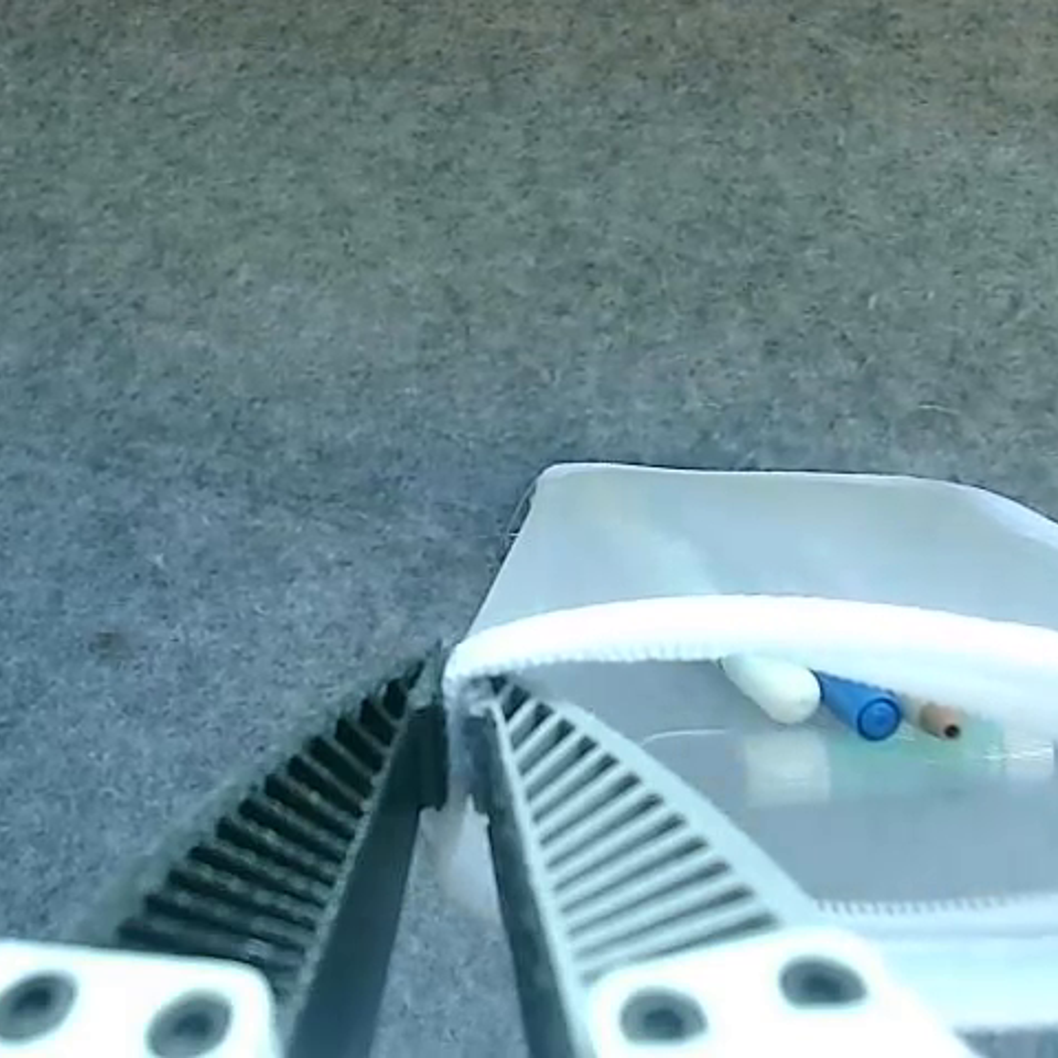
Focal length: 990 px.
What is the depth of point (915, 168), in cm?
31.3
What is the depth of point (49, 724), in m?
0.277
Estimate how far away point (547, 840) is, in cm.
10.3
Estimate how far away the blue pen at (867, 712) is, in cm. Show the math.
Real size: about 2.0 cm
Edges: (822, 700), (901, 722)
Apparent size = sqrt((901 - 822)^2 + (722 - 700)^2) = 82 px
Distance = focal length * real size / apparent size = 990 * 2.0 / 82 = 24.1 cm
